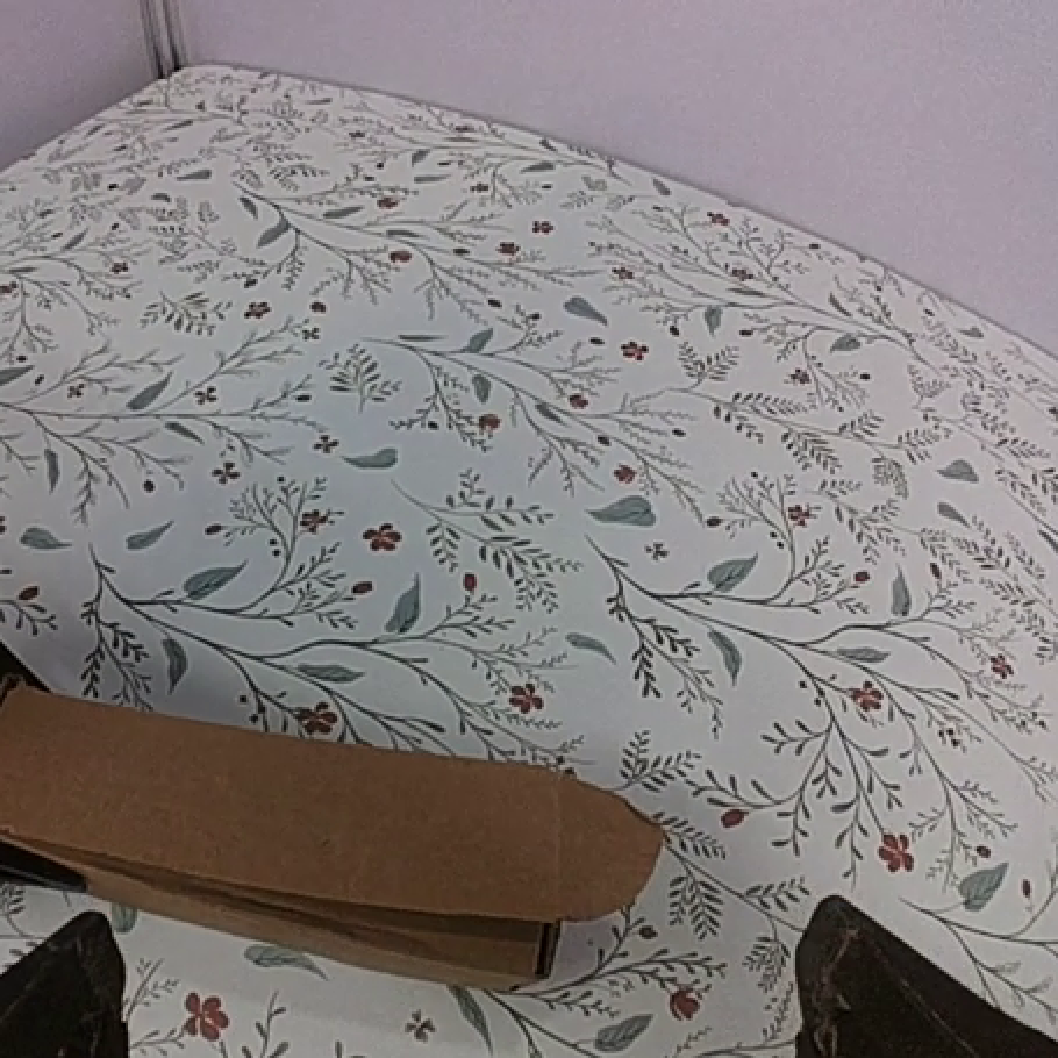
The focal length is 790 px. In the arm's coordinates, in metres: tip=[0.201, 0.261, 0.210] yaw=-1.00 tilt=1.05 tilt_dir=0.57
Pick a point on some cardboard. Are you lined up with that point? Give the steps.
Cardboard: at (396, 861)
Where the gripper would land if it went straight down: (457, 1015)
Error right in the image ≈ -0.015 m
Error up in the image ≈ 0.037 m
Image right, in the arm's axes = (cos(yaw), sin(yaw)) = (cos(-1.00), sin(-1.00)) = (0.540, -0.841)
Image up, in the arm's axes = (-sin(yaw), cos(yaw)) = (0.841, 0.540)
Move = error right × image right + error up × image up = -0.015 × (0.540, -0.841) + 0.037 × (0.841, 0.540) = (0.023, 0.033) m
Target = tip + move = (0.201, 0.261) + (0.023, 0.033) = (0.224, 0.294) m
Distance to move = √(0.023² + 0.033²) = 0.040 m
Lined up (within 0.02 m)? 0.040 ≥ 0.02, so no
